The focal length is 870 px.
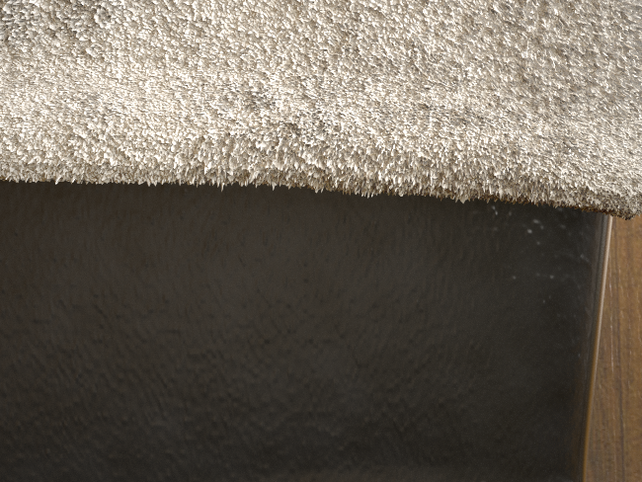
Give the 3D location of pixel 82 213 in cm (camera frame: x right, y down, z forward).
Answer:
(-9, -1, 35)

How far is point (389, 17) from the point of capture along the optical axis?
0.96ft

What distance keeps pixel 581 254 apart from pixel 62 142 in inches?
8.2

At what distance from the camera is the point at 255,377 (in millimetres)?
379

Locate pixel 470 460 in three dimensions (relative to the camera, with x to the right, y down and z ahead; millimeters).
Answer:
(66, 95, 399)

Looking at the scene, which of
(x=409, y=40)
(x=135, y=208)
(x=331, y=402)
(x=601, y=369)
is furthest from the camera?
(x=601, y=369)

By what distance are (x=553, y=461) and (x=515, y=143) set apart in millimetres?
169

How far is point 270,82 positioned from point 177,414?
0.53ft

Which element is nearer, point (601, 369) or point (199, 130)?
point (199, 130)

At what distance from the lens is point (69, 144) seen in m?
0.30

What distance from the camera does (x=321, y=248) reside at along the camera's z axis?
0.35 meters

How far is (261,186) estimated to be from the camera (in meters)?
0.34

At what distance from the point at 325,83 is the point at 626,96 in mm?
108

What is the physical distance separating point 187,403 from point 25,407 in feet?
0.23

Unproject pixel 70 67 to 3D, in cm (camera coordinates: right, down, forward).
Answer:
(-9, -6, 30)

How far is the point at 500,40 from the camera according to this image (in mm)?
296

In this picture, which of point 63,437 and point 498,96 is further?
point 63,437

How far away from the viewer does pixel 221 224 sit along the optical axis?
1.15 feet

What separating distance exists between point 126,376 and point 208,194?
9 cm

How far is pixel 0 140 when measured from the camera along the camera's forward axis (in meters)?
0.31

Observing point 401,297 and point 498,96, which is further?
point 401,297

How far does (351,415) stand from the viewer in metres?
0.39

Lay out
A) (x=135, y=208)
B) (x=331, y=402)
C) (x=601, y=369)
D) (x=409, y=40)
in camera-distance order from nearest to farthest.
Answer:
(x=409, y=40)
(x=135, y=208)
(x=331, y=402)
(x=601, y=369)
